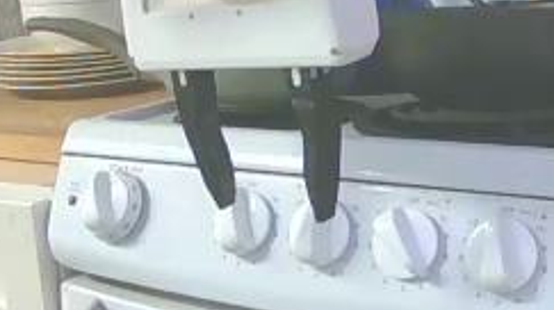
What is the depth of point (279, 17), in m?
0.52
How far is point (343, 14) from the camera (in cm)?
49.9
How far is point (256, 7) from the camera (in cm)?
53.4
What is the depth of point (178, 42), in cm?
58.7
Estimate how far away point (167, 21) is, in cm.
59.0
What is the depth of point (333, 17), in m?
0.49
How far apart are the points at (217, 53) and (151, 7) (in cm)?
6.8
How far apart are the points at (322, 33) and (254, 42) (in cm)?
5.7
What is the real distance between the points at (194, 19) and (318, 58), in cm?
10.2
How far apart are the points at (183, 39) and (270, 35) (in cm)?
7.9
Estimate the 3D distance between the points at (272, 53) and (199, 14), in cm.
6.4
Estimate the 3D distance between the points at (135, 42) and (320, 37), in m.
0.17
